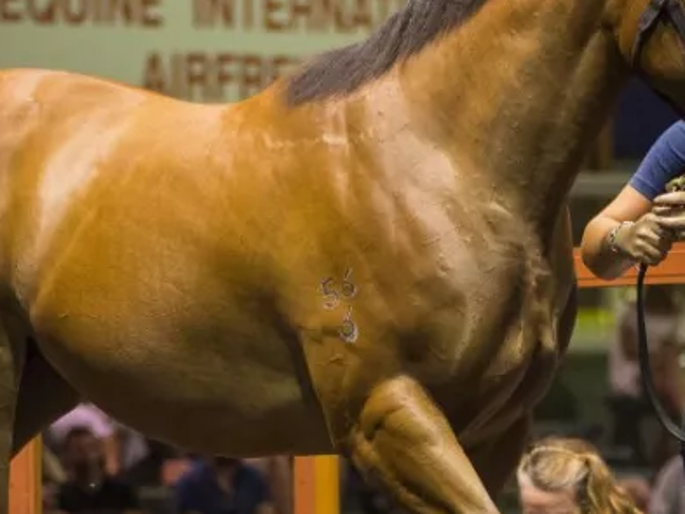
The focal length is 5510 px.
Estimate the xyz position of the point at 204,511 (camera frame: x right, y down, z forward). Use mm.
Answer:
(-646, 1193, 25824)

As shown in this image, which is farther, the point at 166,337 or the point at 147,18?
the point at 147,18

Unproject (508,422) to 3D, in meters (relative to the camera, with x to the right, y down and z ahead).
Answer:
(0.30, 0.30, 9.85)

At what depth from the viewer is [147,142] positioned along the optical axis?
10.3 metres

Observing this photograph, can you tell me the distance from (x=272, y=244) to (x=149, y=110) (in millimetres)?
970

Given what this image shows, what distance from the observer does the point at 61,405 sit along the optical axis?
447 inches

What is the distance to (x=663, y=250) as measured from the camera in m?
9.17

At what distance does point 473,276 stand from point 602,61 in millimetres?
434

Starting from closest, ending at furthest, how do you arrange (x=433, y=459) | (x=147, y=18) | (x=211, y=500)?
(x=433, y=459) → (x=211, y=500) → (x=147, y=18)

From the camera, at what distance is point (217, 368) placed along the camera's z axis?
9.93 metres

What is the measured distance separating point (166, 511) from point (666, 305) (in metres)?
3.09

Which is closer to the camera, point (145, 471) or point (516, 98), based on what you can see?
point (516, 98)

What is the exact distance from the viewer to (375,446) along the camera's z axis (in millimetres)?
9309

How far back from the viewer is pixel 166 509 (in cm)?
2882

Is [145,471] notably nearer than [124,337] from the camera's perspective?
No

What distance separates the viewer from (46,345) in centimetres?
1053

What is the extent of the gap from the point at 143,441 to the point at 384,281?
1928 centimetres

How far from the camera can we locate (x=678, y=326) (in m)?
28.4

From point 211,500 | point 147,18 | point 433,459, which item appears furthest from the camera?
point 147,18

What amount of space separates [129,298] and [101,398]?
1.21 feet

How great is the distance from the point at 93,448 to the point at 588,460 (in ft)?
45.6

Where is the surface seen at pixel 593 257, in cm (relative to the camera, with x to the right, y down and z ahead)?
(44, 0, 968)

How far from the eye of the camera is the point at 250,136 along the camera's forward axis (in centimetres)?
989
